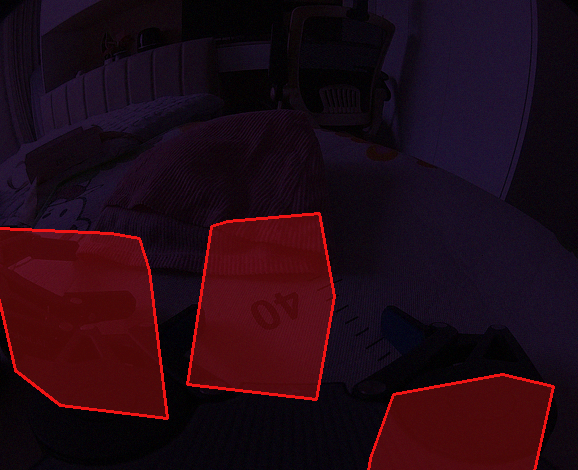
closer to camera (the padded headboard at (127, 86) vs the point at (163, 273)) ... point at (163, 273)
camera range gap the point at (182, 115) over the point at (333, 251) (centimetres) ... 68
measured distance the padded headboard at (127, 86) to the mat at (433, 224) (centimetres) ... 177
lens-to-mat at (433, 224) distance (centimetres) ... 22
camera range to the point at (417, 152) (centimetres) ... 99
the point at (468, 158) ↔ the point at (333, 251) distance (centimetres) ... 72
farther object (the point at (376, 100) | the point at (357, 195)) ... point at (376, 100)
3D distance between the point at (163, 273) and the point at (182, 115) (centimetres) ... 91
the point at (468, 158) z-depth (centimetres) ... 65
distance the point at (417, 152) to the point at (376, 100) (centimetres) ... 31
